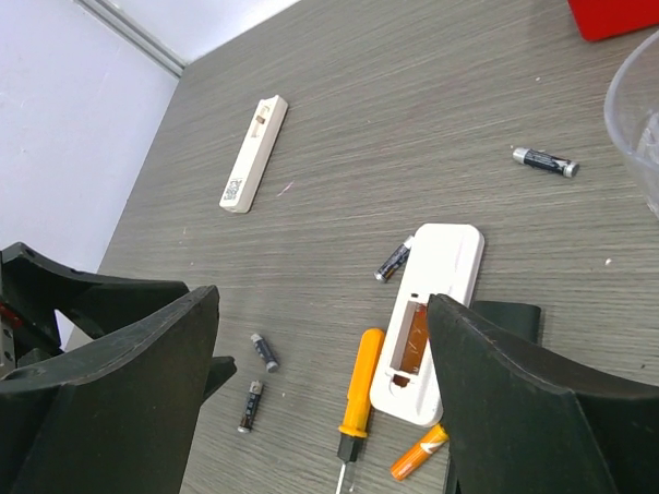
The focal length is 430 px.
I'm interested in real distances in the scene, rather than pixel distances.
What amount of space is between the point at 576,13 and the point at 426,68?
139 millimetres

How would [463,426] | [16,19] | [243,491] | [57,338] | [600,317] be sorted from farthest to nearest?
[16,19] > [243,491] > [57,338] > [600,317] > [463,426]

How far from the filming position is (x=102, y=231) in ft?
2.513

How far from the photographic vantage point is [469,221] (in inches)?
11.84

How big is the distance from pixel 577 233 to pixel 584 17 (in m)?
0.143

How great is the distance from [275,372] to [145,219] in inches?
16.28

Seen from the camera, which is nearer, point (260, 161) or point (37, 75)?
point (260, 161)

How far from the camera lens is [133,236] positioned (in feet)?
2.195

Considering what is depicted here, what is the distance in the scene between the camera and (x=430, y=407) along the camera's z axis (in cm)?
24.9

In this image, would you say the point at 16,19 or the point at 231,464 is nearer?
the point at 231,464

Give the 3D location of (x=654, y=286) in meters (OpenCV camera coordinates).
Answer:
(0.167, 0.020, 0.217)

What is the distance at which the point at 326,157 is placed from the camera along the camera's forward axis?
433mm

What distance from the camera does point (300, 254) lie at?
0.400m

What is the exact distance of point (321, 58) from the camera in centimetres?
51.9

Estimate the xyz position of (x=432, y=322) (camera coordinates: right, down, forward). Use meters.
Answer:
(0.034, 0.025, 0.142)

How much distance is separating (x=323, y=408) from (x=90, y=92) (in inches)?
28.75

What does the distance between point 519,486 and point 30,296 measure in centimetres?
29.8

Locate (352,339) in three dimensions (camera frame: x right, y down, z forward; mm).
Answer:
(18, 70, 324)

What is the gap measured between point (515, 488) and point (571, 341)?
181mm

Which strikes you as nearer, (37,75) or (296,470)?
(296,470)

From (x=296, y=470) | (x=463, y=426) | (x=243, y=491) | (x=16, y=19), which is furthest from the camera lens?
(x=16, y=19)

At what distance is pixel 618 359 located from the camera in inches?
8.45

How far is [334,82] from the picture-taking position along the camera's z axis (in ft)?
1.572
